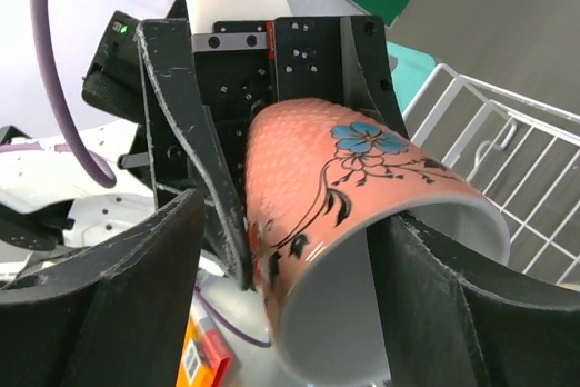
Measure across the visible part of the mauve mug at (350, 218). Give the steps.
Actual size: about 6.7 cm
Endpoints: (264, 303), (420, 151)
Apparent size = sqrt((420 - 264)^2 + (303 - 151)^2) = 218 px
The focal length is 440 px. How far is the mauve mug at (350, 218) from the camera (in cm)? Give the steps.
Depth = focal length * actual size / apparent size = 440 * 6.7 / 218 = 13.5 cm
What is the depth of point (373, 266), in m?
0.13
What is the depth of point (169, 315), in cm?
10.2
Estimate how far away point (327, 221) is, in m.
0.12
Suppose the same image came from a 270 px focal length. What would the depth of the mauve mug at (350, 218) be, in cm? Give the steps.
Depth = focal length * actual size / apparent size = 270 * 6.7 / 218 = 8.3 cm
